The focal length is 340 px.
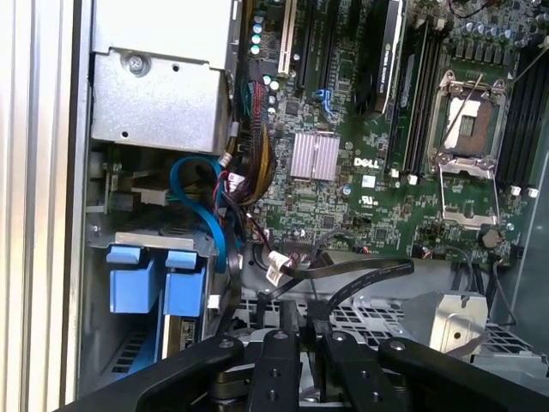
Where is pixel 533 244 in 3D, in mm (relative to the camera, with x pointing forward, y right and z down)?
(355, 275, 37)

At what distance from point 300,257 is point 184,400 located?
24.6cm

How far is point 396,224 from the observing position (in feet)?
1.16

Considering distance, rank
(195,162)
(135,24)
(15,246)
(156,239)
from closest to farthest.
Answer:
(135,24)
(156,239)
(195,162)
(15,246)

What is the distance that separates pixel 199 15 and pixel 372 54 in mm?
158

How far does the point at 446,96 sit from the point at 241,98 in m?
0.20

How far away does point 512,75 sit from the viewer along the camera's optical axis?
13.33 inches

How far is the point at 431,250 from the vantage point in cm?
35.9

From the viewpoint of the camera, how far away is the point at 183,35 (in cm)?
16.9

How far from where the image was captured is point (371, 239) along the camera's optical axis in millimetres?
352

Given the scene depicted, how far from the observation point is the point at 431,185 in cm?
34.9

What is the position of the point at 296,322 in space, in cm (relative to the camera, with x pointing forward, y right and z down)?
(14.3, 0.9, 4.8)

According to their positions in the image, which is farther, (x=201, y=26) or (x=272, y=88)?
(x=272, y=88)

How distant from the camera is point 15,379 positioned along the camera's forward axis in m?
0.19

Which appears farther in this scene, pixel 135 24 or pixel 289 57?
pixel 289 57

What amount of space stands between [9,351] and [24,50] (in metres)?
0.27

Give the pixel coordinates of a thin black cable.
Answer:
[369, 275]

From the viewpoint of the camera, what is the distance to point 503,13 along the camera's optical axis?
0.33m
